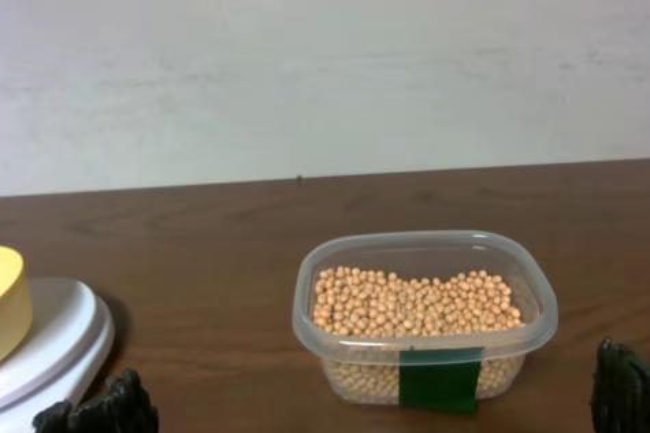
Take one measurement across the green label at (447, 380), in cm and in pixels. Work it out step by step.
True size ≈ 4.6 cm
Edge pixels: (400, 380), (476, 380)
Size in pixels = 476 - 400 = 76 px
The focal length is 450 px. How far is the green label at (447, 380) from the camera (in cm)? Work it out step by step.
Depth = focal length · true size / size in pixels = 450 · 4.6 / 76 = 27.2 cm
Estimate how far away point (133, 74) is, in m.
0.541
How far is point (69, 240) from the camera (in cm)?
50.3
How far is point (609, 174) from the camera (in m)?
0.586
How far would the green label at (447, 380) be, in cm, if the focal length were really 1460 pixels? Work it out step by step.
Depth = focal length · true size / size in pixels = 1460 · 4.6 / 76 = 88.4 cm
